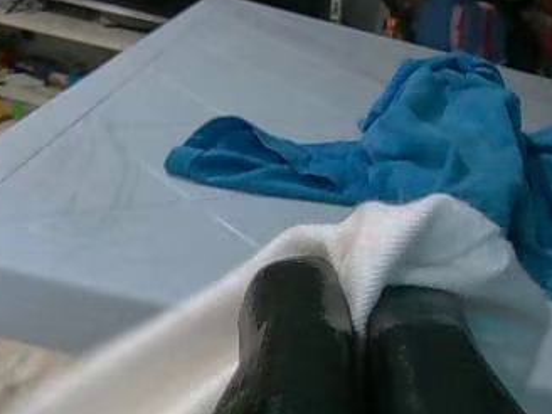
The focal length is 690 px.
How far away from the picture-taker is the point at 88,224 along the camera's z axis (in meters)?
0.36

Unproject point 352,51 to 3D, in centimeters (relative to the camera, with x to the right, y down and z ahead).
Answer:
(9.7, -19.7, 86.9)

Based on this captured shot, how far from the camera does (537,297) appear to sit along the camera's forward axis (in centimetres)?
10.0

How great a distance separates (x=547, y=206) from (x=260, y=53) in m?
0.42

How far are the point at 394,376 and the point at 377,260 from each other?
2.3cm

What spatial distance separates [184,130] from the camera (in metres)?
0.50

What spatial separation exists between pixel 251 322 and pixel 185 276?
254 millimetres

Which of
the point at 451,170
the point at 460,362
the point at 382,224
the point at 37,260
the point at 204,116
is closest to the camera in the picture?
the point at 460,362

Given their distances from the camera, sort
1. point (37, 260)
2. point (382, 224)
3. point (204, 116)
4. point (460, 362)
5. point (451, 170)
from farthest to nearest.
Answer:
point (204, 116), point (451, 170), point (37, 260), point (382, 224), point (460, 362)

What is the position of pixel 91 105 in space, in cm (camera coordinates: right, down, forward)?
(-13.4, -7.3, 50.1)

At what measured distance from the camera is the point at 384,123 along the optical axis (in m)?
0.43

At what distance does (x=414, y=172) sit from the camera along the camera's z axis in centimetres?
40.8

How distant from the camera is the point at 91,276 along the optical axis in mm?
315

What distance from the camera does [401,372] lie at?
67 mm

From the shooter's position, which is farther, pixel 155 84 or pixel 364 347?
pixel 155 84

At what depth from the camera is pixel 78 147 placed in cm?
43.5

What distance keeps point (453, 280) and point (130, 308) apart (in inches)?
9.59

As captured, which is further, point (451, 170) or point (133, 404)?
point (451, 170)

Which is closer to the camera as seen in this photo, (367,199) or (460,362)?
(460,362)

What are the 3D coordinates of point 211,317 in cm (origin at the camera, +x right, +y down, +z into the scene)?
(-1.1, 1.9, 11.5)

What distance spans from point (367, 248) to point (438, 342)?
22 mm

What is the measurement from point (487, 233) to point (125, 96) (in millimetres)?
473

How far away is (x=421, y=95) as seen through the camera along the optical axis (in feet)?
1.46
